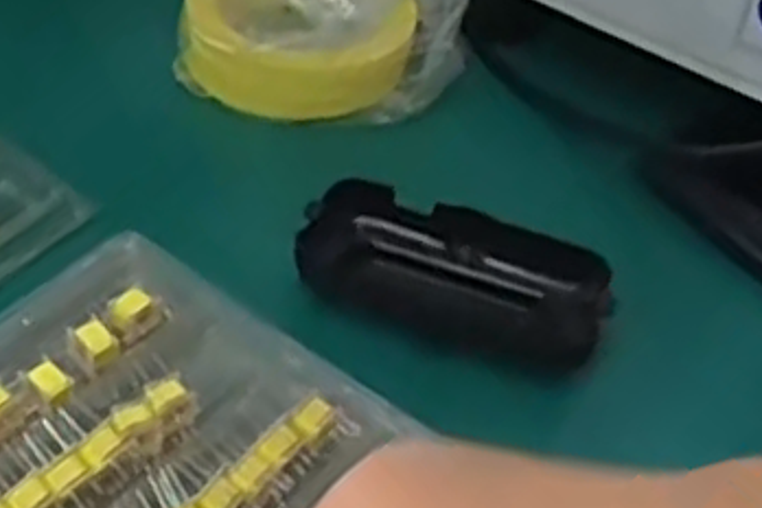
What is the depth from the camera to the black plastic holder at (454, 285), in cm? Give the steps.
Opposite edges: (307, 212), (608, 315)
Real size across the view ≈ 11.9 cm
Size in pixels = √((608 − 307)² + (315 − 212)²) = 318 px
Focal length ≈ 1250 px
Depth = focal length × real size ÷ size in pixels = 1250 × 11.9 ÷ 318 = 46.8 cm
